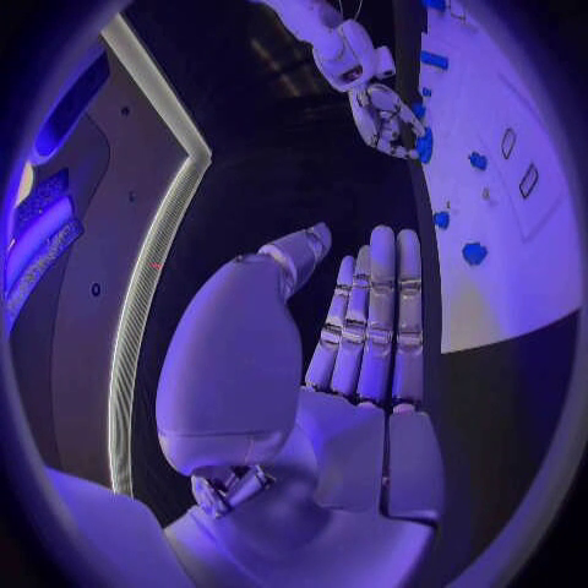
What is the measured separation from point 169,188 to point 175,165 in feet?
0.692

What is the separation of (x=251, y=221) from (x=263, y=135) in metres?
0.733

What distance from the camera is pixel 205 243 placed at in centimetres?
100.4

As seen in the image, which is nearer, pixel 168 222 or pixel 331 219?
pixel 331 219

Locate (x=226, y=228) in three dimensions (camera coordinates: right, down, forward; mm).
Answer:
(-451, -337, 958)

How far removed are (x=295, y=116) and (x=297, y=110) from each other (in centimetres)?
8.3

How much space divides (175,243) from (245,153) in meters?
0.834

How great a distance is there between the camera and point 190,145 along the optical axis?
1.214 meters

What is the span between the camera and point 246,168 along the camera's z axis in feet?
3.434

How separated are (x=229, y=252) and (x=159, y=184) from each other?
109.0cm

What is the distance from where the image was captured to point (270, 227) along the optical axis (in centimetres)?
83.7

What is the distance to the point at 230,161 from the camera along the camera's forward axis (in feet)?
3.812

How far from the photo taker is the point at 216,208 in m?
1.054

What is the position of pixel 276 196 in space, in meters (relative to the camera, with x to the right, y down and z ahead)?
(-0.121, -0.449, 0.875)

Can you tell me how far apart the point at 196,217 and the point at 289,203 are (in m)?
0.831

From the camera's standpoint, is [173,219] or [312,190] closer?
[312,190]

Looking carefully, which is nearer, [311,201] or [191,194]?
[311,201]

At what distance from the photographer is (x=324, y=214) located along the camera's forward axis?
746 mm

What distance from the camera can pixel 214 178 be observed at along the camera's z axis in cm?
118.2

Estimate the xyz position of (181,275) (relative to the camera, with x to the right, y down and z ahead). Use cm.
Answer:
(-83.6, -11.7, 102.5)

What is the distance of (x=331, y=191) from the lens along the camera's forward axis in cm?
76.3
